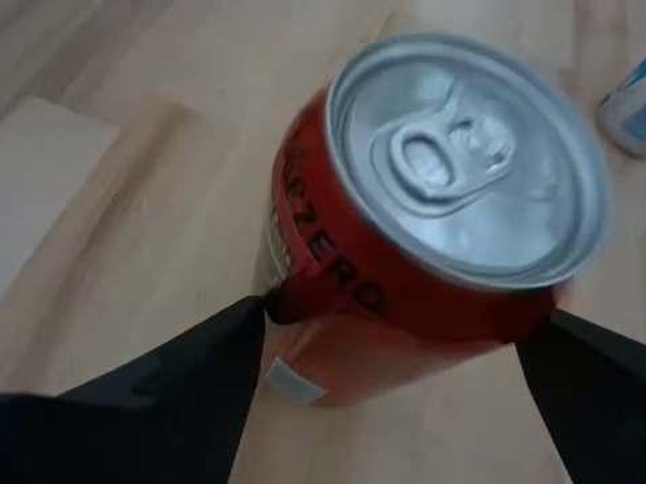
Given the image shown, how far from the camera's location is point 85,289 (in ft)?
0.558

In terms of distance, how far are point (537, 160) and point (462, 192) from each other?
0.020 metres

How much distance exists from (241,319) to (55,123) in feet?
0.523

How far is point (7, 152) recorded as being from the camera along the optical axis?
18.7 centimetres

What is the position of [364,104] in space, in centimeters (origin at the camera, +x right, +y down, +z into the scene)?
(0.8, -2.5, 8.0)

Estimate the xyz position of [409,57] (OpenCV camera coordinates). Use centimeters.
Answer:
(1.8, -3.7, 8.6)

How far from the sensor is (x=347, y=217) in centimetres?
7.3

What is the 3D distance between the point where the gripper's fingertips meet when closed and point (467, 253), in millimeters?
41

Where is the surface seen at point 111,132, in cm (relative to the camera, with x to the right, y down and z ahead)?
(-9.3, -4.8, 20.0)

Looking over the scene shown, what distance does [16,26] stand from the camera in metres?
0.214

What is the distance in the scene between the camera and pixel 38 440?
4.0cm

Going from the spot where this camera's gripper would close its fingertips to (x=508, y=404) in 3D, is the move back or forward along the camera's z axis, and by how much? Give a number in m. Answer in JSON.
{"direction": "forward", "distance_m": 0.076}

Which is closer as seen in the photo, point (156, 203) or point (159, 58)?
point (156, 203)

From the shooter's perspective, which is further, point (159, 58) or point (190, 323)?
point (159, 58)

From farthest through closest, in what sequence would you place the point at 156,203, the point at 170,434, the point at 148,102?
the point at 148,102 > the point at 156,203 > the point at 170,434

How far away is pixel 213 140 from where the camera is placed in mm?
210

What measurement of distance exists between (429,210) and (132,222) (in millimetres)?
147

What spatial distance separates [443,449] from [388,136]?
0.143 m

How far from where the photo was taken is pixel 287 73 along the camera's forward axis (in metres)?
0.237

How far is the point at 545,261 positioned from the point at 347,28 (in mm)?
232

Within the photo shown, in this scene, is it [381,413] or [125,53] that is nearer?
[381,413]

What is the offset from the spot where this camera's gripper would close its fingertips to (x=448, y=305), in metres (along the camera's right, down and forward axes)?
(0.002, -0.009, -0.035)

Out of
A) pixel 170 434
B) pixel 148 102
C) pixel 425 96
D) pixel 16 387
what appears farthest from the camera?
pixel 148 102

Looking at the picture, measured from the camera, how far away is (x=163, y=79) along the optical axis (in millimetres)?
218

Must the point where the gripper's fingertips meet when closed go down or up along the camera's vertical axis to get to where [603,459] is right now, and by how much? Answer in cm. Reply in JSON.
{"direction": "down", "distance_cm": 1.8}

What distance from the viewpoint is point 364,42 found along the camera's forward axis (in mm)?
261

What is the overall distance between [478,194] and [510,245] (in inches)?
0.42
